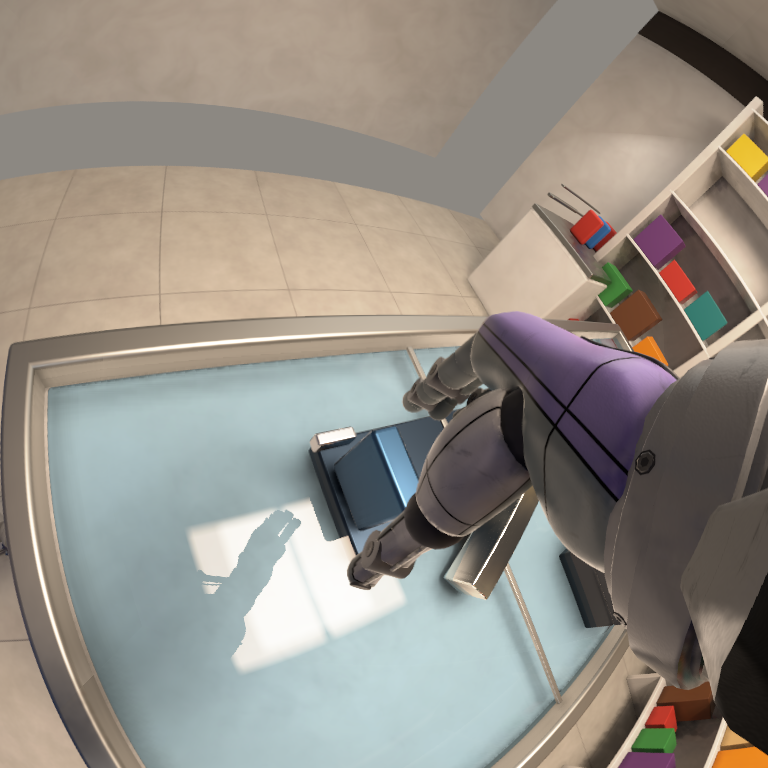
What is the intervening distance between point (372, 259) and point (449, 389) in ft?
6.558

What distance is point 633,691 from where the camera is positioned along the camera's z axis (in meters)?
1.254

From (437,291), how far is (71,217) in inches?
85.26

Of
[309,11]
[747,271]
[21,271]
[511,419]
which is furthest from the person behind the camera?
[309,11]

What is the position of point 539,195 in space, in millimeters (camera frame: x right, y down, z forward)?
(1435, -1739, 2773)

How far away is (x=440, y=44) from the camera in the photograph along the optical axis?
2.379 m

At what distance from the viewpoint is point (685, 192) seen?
1440 millimetres

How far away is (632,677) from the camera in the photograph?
1.293m

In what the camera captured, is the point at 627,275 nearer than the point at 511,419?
No

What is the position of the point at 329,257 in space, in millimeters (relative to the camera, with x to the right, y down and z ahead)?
(-297, -690, 1856)

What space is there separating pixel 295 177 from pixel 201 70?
1.557 metres

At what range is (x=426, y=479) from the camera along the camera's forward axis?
10.2cm

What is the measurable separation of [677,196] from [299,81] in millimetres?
3183

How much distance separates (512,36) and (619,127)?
1.735 metres

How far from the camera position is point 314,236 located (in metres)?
1.892

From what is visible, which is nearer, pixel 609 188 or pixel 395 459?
pixel 395 459

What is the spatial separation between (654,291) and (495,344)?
2753 mm

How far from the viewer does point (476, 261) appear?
2.691m

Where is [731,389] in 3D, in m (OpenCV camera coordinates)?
(0.047, 0.001, 0.032)

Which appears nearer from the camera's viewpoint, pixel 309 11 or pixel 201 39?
pixel 201 39

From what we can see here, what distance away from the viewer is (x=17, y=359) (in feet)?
0.750

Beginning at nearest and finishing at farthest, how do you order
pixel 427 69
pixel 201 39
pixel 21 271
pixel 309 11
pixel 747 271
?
pixel 21 271 < pixel 747 271 < pixel 201 39 < pixel 309 11 < pixel 427 69

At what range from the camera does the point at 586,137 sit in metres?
2.239
